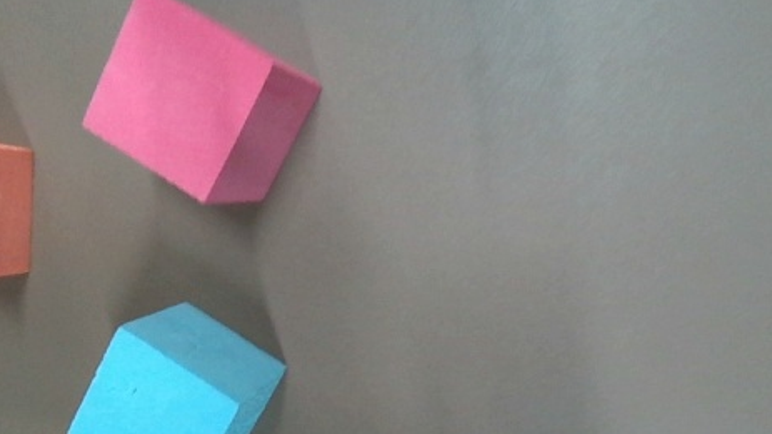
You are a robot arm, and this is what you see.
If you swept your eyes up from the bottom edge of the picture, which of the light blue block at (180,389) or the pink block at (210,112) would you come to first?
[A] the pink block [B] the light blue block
B
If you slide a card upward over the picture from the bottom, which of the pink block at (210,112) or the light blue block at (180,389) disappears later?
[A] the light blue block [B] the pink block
B
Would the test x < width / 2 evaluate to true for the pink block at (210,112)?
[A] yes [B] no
A
